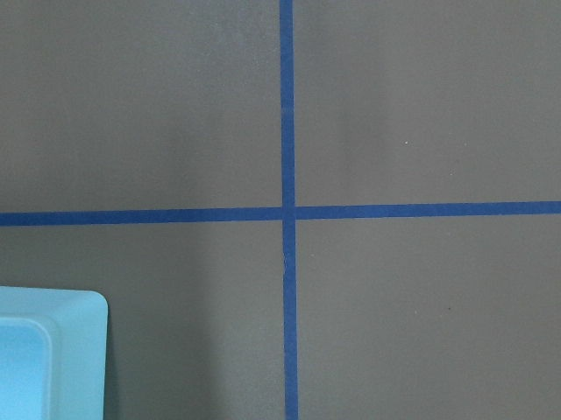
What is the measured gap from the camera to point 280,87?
314 millimetres

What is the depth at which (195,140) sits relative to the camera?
1.022 ft

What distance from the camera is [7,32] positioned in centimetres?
30.4

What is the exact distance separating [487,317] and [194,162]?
26.4cm

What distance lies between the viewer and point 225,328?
314mm

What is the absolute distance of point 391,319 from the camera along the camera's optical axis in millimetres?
321

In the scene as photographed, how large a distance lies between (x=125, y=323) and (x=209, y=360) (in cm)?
7.0

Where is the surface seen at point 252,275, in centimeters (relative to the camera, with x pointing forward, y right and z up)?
(31.5, -2.2, -5.2)

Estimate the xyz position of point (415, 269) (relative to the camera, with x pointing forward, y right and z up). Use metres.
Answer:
(0.321, 0.107, -0.049)

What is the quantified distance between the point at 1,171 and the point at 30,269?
0.254 feet

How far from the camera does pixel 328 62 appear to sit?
1.037ft

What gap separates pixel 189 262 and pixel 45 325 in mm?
119

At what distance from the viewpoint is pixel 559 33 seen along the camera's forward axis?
32.5cm

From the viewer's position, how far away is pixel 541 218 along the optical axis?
326 mm

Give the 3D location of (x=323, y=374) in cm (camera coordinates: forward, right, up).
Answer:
(31.8, 3.3, -13.1)

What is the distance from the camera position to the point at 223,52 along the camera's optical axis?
0.312 metres

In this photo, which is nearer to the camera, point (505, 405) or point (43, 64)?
point (43, 64)

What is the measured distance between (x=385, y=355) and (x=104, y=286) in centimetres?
22.5

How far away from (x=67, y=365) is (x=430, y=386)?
10.39 inches
